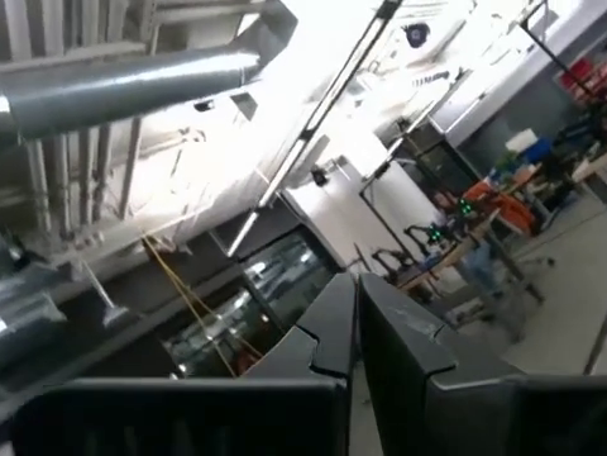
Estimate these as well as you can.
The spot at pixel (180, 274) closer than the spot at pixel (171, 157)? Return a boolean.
False
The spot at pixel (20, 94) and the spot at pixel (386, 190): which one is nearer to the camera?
The spot at pixel (20, 94)
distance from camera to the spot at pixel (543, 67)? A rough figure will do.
436 centimetres
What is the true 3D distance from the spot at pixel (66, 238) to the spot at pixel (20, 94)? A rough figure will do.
216 centimetres
